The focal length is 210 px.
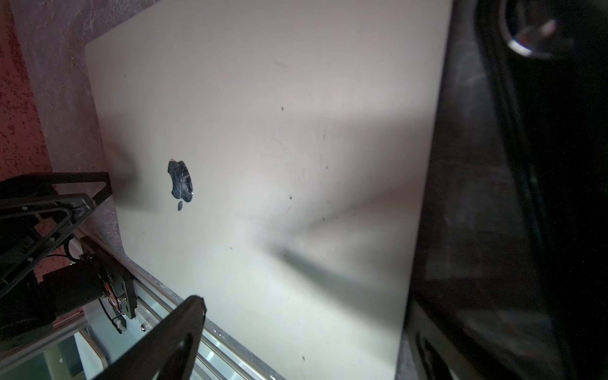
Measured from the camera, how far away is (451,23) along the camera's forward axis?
0.07m

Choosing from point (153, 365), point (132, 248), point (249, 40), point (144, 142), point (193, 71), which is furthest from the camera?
point (132, 248)

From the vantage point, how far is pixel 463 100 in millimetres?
70

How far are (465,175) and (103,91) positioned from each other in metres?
0.30

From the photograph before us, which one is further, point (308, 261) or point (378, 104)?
point (308, 261)

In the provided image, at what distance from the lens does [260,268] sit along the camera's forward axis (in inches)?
5.02

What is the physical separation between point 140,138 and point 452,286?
23.0 cm

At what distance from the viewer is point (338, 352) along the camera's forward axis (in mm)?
110

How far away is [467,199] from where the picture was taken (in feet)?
0.25

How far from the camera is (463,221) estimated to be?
77 millimetres

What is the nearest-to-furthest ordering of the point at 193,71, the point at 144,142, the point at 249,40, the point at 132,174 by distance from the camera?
the point at 249,40 → the point at 193,71 → the point at 144,142 → the point at 132,174

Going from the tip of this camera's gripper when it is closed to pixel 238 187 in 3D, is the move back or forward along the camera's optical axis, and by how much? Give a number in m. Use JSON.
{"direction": "forward", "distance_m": 0.028}

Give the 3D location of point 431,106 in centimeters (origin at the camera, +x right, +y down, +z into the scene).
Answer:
(4.3, -2.4, 6.9)

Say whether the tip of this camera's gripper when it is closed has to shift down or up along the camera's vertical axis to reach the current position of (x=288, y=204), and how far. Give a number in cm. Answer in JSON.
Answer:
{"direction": "up", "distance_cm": 4.2}

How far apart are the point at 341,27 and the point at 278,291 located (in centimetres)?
12.4

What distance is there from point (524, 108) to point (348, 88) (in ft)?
0.17

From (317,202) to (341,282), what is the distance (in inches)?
1.49

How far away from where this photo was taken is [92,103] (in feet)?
0.84

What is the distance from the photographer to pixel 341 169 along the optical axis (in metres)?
0.09

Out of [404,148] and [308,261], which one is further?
[308,261]

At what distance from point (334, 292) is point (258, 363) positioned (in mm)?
112

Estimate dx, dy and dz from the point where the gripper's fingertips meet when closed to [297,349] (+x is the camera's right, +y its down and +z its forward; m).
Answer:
(-0.002, 0.040, 0.031)

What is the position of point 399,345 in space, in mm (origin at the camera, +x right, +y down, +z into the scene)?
(44, 66, 94)

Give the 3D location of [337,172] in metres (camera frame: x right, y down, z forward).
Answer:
(0.016, -0.005, 0.089)

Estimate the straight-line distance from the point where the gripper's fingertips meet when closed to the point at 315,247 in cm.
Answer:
2.5

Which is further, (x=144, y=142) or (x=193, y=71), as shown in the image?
(x=144, y=142)

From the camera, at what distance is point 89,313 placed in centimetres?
49.7
